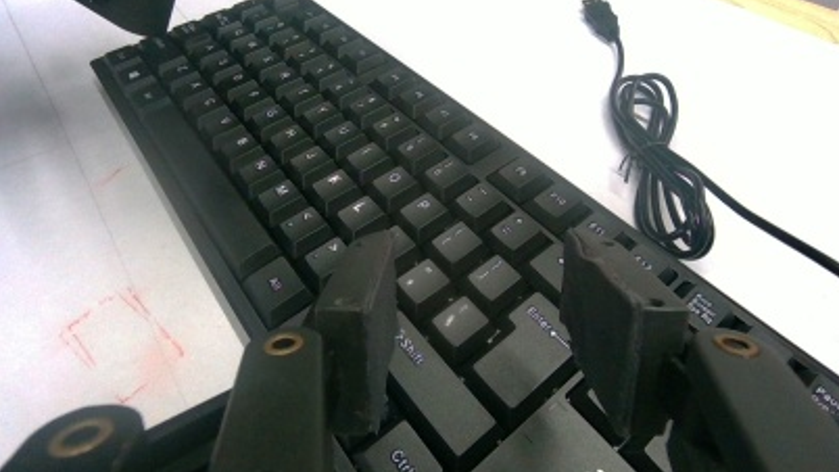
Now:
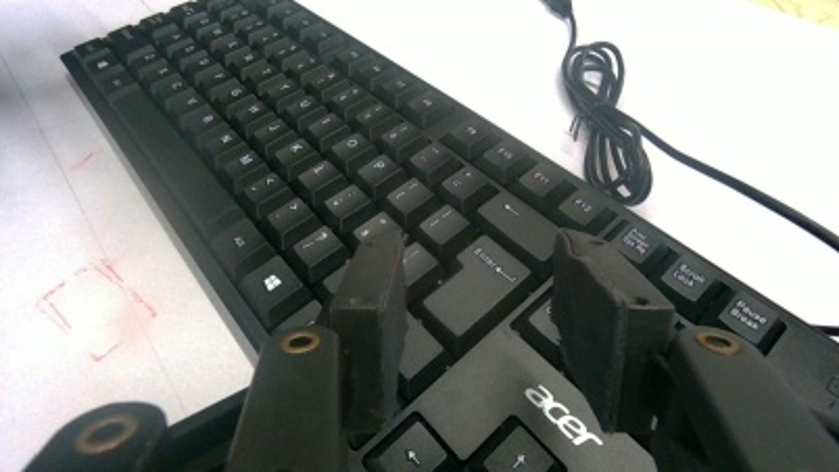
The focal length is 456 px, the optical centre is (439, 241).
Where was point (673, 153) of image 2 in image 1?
[738, 209]
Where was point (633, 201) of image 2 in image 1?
[692, 256]
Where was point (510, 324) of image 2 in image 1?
[565, 396]
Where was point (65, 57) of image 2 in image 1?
[95, 63]
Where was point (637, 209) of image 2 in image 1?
[692, 264]
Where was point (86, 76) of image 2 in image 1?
[117, 86]
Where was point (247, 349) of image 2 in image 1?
hidden
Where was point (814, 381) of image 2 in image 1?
out of view
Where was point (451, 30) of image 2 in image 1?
[492, 50]
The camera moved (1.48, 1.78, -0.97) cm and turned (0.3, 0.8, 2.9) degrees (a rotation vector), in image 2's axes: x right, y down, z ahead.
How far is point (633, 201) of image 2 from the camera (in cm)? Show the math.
Same point in image 1: (692, 256)
Lens distortion: small
Corrected for the turn = (692, 256) rotated by (-0.3, -0.8, -2.9) degrees = (684, 246)
Disparity in x = 684 − 633 = 51 px
Pixels from centre = 684 − 439 = 245 px
Depth = (focal length × move right − pixels from centre × move ahead) ÷ disparity = (456 × 1.48 − 245 × (-0.97)) ÷ 51 = (674.88 − (-237.65)) ÷ 51 = 912.53 ÷ 51 = 17.9 cm
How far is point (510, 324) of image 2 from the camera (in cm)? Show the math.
Same point in image 1: (565, 396)
Lens distortion: small
Corrected for the turn = (565, 396) rotated by (-0.3, -0.8, -2.9) degrees = (566, 392)
Disparity in y = 392 − 324 = 68 px
Pixels from centre = 392 − 241 = 151 px
Depth = (focal length × move down − pixels from centre × move ahead) ÷ disparity = (456 × 1.78 − 151 × (-0.97)) ÷ 68 = (811.68 − (-146.47)) ÷ 68 = 958.15 ÷ 68 = 14.1 cm
